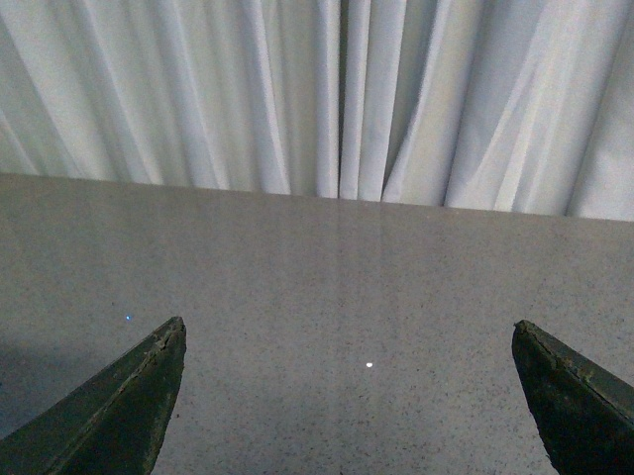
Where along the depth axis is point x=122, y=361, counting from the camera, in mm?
roughly 79 mm
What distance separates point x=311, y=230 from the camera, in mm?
roughly 598 mm
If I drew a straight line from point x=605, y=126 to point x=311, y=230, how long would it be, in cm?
roughly 42 cm
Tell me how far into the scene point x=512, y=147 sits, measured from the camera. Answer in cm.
roughly 55 cm
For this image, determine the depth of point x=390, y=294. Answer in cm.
roughly 46 cm
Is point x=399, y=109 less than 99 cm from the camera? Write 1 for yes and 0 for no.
1
